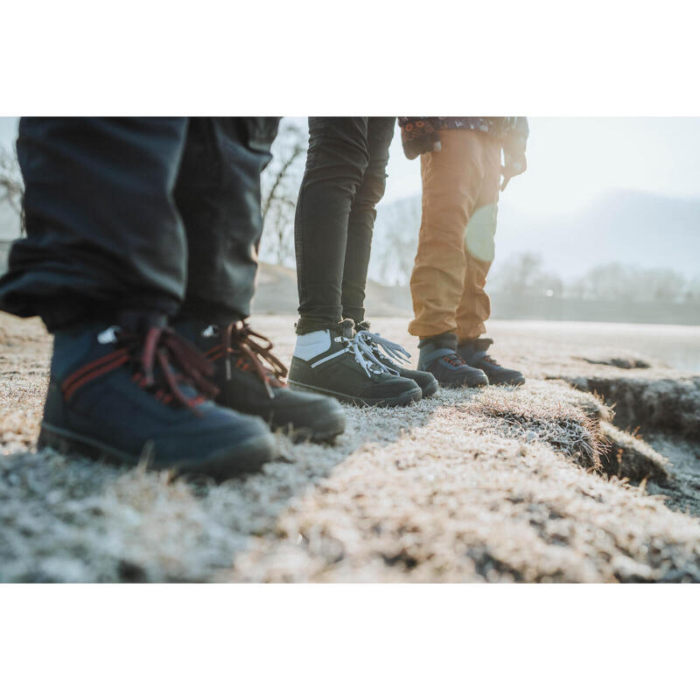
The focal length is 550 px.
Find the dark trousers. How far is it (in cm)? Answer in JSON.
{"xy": [338, 216], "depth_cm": 98.4}
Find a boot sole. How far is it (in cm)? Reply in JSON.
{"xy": [206, 466], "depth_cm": 53.9}
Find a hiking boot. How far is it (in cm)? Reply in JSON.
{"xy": [145, 402], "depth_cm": 55.5}
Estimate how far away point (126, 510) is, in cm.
47.6
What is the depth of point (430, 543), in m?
0.500
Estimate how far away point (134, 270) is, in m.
0.554
